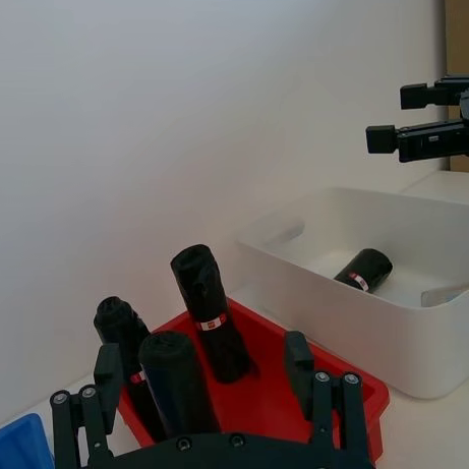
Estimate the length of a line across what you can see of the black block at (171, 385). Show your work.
Real span ≈ 3.8 cm
Opposite edges: (152, 392), (203, 376)
Apparent span = √((203 − 152)² + (392 − 376)²) = 53 px
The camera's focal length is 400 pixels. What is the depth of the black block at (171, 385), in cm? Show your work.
Depth = focal length × real span ÷ apparent span = 400 × 3.8 ÷ 53 = 28.7 cm
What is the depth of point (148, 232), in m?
0.543
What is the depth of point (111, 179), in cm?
50.5
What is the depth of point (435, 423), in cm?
34.1
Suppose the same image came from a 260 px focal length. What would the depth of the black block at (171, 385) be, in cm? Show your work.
Depth = focal length × real span ÷ apparent span = 260 × 3.8 ÷ 53 = 18.6 cm
